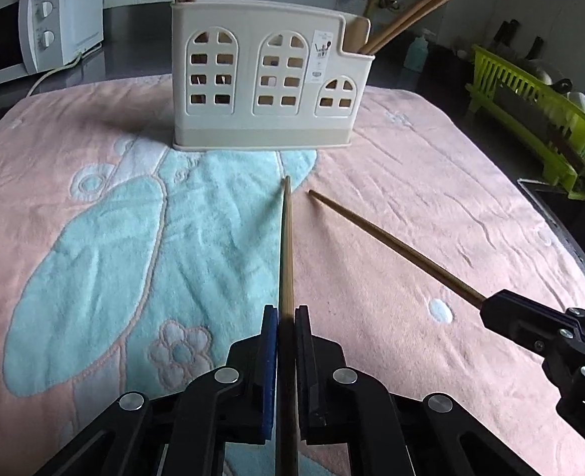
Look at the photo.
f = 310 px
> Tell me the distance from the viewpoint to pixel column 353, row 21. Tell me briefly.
Roughly 0.272m from the viewpoint.
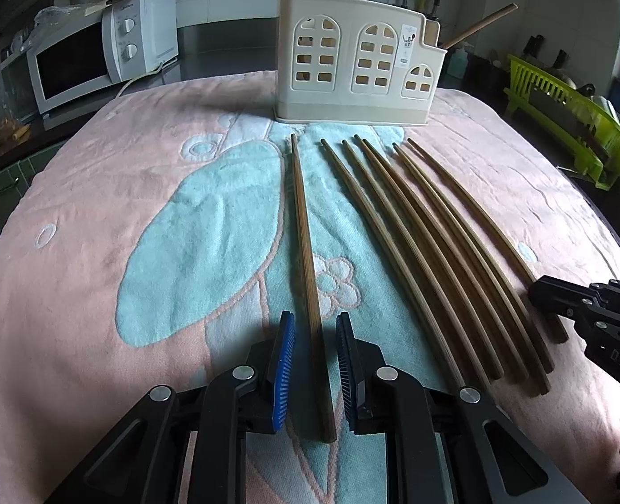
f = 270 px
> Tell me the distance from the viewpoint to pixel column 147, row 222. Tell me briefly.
Roughly 0.166m from the viewpoint.
